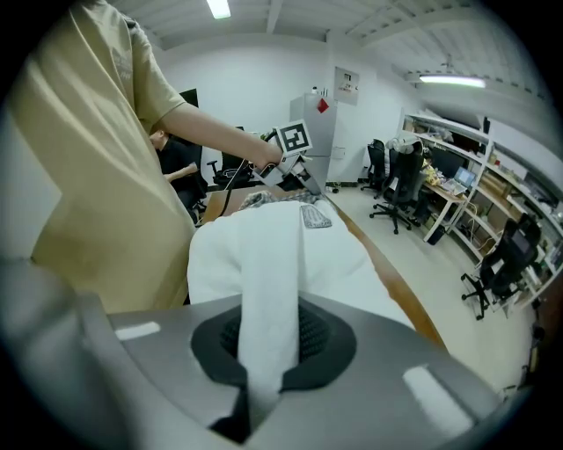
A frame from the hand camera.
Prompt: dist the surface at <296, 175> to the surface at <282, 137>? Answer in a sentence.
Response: The actual distance between the surface at <296, 175> and the surface at <282, 137> is close to 0.100 meters.

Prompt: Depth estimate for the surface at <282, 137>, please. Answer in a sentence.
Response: Along the camera's viewing axis, the surface at <282, 137> is 0.271 meters out.

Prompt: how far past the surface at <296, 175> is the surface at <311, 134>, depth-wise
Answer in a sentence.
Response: Taking the surface at <296, 175> as the reference, the surface at <311, 134> is farther away by 1.034 meters.

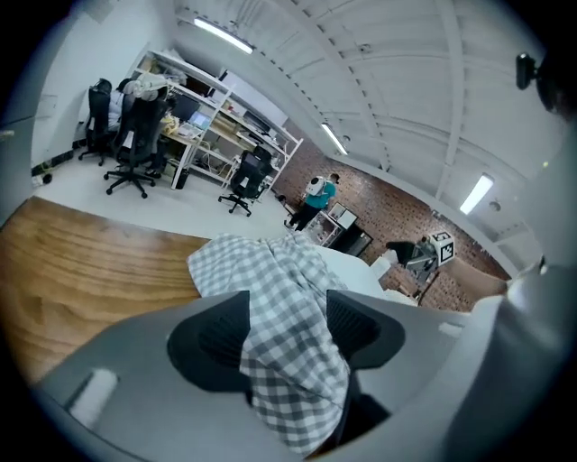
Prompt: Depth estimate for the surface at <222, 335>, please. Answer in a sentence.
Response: Along the camera's viewing axis, the surface at <222, 335> is 0.066 meters out.

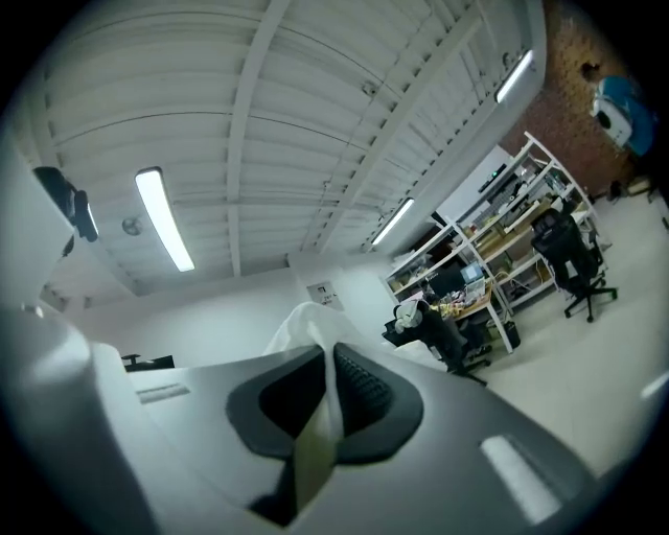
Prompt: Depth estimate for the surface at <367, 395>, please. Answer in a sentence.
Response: Along the camera's viewing axis, the surface at <367, 395> is 0.074 meters out.

